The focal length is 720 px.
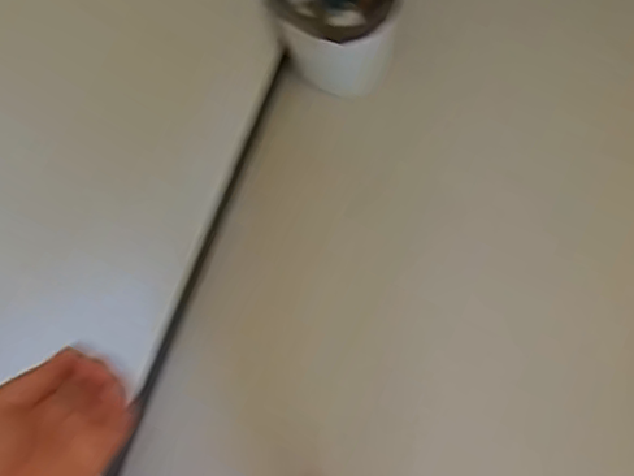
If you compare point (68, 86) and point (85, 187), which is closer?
point (68, 86)

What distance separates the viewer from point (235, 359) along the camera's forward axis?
1503 millimetres

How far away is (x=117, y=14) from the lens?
60.0cm

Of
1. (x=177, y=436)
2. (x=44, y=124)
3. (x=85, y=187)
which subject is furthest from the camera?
(x=177, y=436)

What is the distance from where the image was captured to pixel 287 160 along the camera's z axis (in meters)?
1.53

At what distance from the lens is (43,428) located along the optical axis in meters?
0.45

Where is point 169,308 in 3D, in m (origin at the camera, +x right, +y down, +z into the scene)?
(-0.250, 0.121, 1.276)

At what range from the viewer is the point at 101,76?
2.025 ft

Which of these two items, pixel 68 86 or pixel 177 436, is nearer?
pixel 68 86

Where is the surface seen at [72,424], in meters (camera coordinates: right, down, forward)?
(-0.146, 0.112, 0.455)

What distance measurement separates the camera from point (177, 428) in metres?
1.44

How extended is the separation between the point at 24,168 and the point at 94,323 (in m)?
0.44

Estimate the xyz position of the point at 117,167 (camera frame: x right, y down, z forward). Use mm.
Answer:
(-184, -67, 694)

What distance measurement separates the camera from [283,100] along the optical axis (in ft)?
5.00

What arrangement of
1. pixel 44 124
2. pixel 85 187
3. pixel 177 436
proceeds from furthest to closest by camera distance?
pixel 177 436 > pixel 85 187 > pixel 44 124

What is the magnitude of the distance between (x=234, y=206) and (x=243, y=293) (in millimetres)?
180

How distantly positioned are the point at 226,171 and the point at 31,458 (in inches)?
36.99

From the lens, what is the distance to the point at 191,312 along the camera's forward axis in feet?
4.83

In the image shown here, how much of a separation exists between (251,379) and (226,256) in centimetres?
25.6

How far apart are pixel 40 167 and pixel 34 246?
0.245ft

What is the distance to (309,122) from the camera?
5.035 feet

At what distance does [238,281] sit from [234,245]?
0.07m
